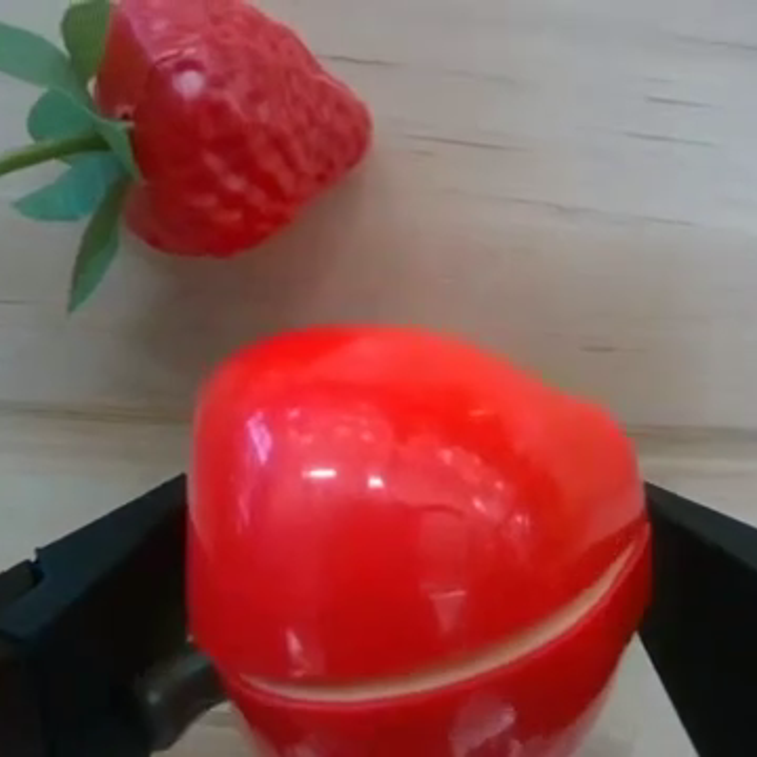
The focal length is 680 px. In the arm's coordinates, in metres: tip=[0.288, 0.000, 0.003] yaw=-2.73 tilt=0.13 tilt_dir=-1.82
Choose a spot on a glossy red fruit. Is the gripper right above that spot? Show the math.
Glossy red fruit: at (417, 566)
Spot straight below the gripper: (409, 504)
Gap right in the picture ≈ -0.006 m
Gap up in the picture ≈ 0.010 m, ignoring height (the point only appears below the landing spot because of the viewpoint)
Picture right, in the arm's axes = (cos(yaw), sin(yaw)) = (cos(-2.73), sin(-2.73)) = (-0.916, -0.400)
Picture up, in the arm's axes = (-sin(yaw), cos(yaw)) = (0.400, -0.916)
Move = gap right × picture right + gap up × picture up = -0.006 × (-0.916, -0.400) + 0.010 × (0.400, -0.916) = (0.009, -0.007) m
New position = tip + move = (0.288, 0.000) + (0.009, -0.007) = (0.297, -0.007) m
Length of the move = √(0.009² + (-0.007)²) = 0.011 m
Lined up (within 0.02 m)? 0.011 < 0.02, so yes
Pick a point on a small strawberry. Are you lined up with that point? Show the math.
Small strawberry: at (211, 133)
Spot straight below the gripper: (409, 504)
Gap right in the picture ≈ -0.026 m
Gap up in the picture ≈ 0.054 m
Picture right, in the arm's axes = (cos(yaw), sin(yaw)) = (cos(-2.73), sin(-2.73)) = (-0.916, -0.400)
Picture up, in the arm's axes = (-sin(yaw), cos(yaw)) = (0.400, -0.916)
Move = gap right × picture right + gap up × picture up = -0.026 × (-0.916, -0.400) + 0.054 × (0.400, -0.916) = (0.045, -0.039) m
New position = tip + move = (0.288, 0.000) + (0.045, -0.039) = (0.333, -0.039) m
Length of the move = √(0.045² + (-0.039)²) = 0.060 m
Lined up (within 0.02 m)? 0.060 ≥ 0.02, so no
